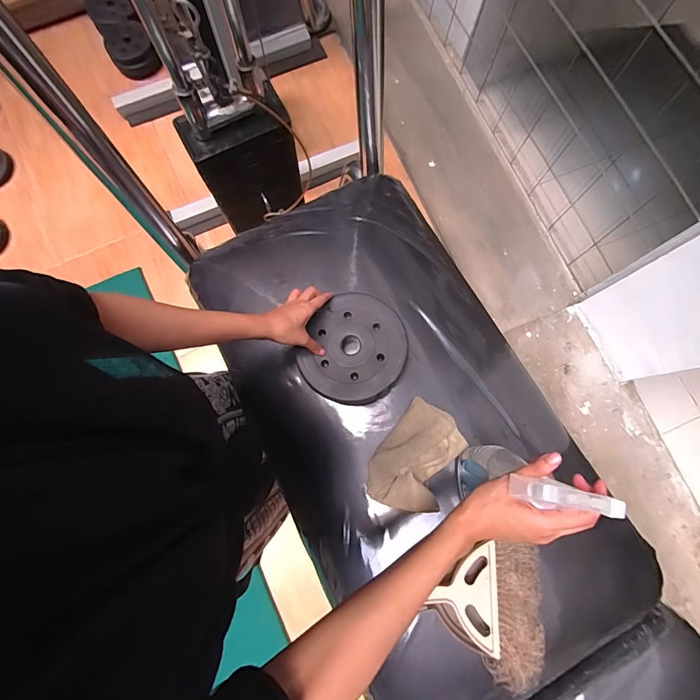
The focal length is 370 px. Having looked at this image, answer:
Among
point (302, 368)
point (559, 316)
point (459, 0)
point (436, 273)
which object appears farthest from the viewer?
point (459, 0)

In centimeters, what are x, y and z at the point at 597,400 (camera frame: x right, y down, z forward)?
(77.1, 15.8, 116.0)

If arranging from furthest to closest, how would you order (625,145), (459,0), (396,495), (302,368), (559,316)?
(625,145), (459,0), (559,316), (302,368), (396,495)

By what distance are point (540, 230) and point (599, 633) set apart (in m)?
1.173

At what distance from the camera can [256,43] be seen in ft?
4.399

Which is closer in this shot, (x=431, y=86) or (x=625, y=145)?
(x=431, y=86)

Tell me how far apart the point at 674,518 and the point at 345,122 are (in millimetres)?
1682

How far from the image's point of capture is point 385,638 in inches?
12.37

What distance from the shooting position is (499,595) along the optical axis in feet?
1.549

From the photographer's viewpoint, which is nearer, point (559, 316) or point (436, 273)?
point (436, 273)

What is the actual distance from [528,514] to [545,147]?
1.943m

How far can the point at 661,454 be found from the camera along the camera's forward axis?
1.128 metres

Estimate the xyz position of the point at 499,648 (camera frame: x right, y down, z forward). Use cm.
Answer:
(18.2, 36.4, 45.3)

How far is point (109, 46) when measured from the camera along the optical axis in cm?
135.3

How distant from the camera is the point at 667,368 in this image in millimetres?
986

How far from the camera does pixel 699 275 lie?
2.705 ft

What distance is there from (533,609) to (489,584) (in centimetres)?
5.5

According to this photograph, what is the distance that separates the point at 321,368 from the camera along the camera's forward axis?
56.2cm

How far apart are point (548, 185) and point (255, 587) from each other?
1984 millimetres

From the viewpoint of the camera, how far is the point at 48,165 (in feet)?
4.597

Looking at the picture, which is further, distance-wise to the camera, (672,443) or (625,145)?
(625,145)

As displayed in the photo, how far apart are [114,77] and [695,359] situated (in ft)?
6.739

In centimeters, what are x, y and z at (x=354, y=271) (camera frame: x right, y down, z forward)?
(0.7, -13.9, 66.0)
